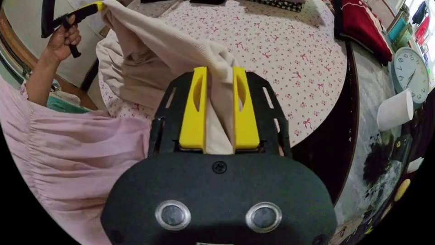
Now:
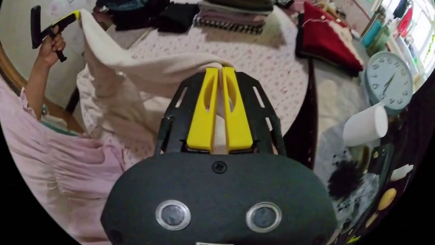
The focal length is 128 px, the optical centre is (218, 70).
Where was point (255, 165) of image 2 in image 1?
on the gripper
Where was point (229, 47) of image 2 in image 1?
[270, 21]
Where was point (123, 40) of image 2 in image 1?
[150, 11]
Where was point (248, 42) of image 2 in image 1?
[289, 18]
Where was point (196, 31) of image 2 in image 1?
[234, 3]
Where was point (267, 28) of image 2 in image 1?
[305, 8]
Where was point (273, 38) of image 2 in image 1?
[312, 18]
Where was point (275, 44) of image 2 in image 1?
[314, 23]
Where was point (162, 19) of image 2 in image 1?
out of view
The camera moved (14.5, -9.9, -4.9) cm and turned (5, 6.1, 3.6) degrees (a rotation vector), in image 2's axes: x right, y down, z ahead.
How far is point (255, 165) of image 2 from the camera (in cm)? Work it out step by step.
Match in image 1: it moves with the camera, so can't triangulate
Depth ≈ 4.7 cm
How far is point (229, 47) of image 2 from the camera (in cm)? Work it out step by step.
Match in image 1: (270, 21)
Lens distortion: too large to triangulate
Depth ≈ 76.4 cm
